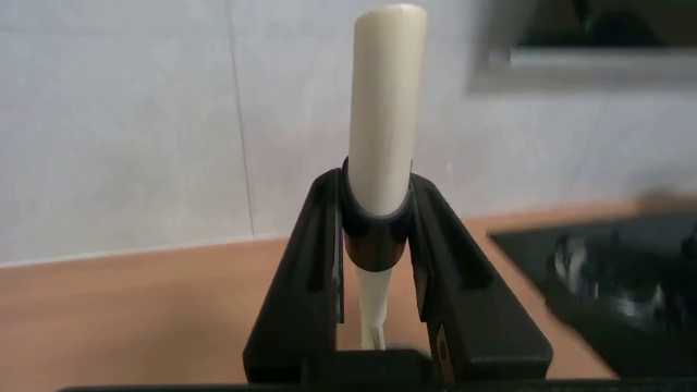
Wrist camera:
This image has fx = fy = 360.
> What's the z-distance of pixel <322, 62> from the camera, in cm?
approx. 58 centimetres
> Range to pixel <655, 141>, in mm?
approx. 884 millimetres
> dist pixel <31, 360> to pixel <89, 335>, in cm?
approx. 7 centimetres
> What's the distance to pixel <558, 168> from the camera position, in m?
approx. 0.85 metres
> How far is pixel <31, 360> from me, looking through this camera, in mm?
approx. 456 millimetres
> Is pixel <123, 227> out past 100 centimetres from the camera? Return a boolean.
false
